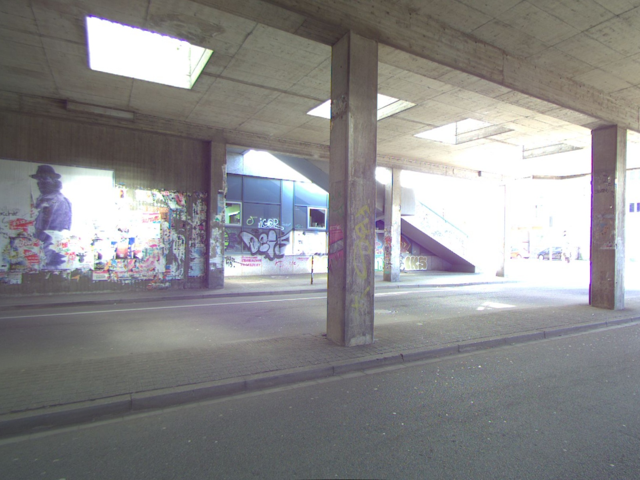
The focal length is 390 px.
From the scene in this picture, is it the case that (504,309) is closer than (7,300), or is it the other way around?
(504,309)

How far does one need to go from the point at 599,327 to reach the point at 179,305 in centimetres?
861

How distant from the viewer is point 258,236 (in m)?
17.1

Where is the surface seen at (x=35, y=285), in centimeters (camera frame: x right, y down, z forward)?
(-730, 112, 1065)

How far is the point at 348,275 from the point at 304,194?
13.1 m

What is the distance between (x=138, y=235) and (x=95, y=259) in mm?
1230

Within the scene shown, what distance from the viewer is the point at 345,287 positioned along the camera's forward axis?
5.22 meters

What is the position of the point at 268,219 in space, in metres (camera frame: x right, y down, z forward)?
(-2.20, -0.87, 17.20)

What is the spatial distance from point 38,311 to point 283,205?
409 inches

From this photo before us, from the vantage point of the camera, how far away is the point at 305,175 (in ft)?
53.5

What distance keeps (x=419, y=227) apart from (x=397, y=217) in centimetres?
125

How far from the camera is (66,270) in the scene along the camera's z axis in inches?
431

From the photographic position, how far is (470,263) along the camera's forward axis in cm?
2072

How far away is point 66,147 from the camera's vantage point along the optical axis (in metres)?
10.9

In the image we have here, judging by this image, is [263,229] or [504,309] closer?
[504,309]

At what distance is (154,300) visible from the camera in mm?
10245

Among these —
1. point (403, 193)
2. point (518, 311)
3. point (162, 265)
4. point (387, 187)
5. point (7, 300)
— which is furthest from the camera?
point (403, 193)

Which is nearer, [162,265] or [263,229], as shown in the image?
[162,265]

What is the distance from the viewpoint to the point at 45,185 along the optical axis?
35.3ft

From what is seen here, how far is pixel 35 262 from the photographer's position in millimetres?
10655

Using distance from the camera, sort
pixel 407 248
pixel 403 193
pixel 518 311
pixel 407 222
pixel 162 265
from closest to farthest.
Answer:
pixel 518 311
pixel 162 265
pixel 403 193
pixel 407 222
pixel 407 248

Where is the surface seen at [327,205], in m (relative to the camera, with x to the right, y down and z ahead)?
(0.11, -0.46, 5.52)

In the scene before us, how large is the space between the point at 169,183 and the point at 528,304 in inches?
404
